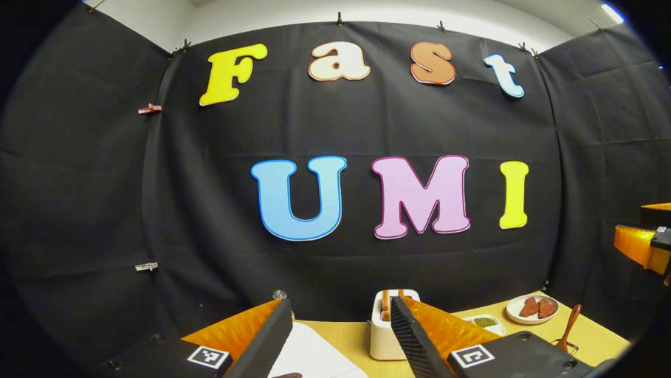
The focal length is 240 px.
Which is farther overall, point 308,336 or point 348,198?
point 348,198

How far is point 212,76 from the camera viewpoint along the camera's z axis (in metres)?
0.811

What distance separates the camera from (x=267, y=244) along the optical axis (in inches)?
30.42

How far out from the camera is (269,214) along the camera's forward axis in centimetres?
78.0

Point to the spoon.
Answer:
[570,322]

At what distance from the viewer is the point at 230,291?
30.30 inches

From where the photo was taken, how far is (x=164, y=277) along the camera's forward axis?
2.427ft

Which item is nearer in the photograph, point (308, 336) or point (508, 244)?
point (308, 336)

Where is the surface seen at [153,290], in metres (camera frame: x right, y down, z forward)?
(-0.773, 0.484, 0.690)

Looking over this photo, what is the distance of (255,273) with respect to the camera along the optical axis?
0.762 m

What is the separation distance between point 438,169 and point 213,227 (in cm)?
84.4

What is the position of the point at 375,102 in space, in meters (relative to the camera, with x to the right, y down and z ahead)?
(0.145, -0.361, 0.804)

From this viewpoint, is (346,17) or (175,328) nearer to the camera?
(175,328)

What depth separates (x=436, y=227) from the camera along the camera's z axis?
0.763 metres

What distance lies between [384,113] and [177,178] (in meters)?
0.844

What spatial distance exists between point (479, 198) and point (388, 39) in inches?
33.03

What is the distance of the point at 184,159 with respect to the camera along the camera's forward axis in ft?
2.586

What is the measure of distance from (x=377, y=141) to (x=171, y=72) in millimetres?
1049
